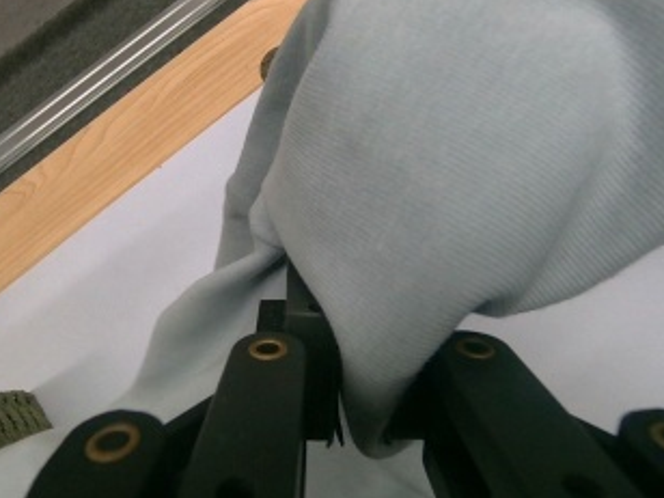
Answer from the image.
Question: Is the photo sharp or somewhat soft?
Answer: Somewhat soft and grainy

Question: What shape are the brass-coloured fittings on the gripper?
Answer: Round rings

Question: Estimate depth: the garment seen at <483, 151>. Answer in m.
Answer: ~0.068 m

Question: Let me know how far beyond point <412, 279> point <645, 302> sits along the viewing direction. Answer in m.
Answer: ~0.265 m

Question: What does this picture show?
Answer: A black robotic gripper is pinching a piece of light grey-blue ribbed fabric above a white surface with a wooden edge.

